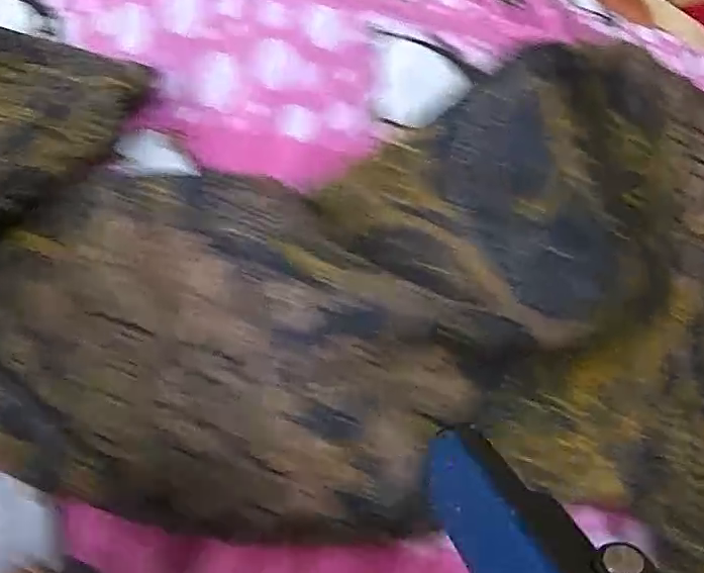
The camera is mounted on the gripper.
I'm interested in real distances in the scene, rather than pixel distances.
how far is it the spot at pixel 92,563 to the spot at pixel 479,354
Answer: 12.3cm
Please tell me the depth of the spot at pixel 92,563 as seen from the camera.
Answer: 14.8cm
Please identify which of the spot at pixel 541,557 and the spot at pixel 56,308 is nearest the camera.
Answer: the spot at pixel 541,557
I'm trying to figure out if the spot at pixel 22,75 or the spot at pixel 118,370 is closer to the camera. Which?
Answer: the spot at pixel 118,370
